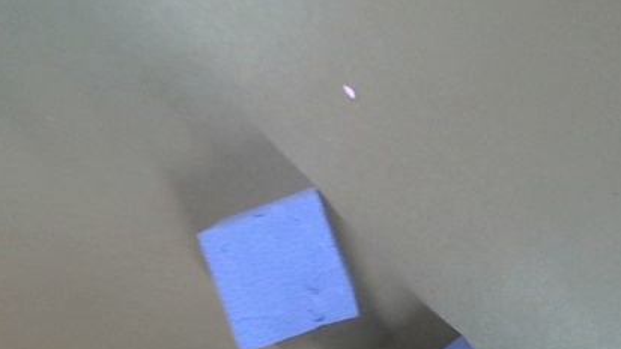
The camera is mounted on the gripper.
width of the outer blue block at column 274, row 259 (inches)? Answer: About 2.3 inches.
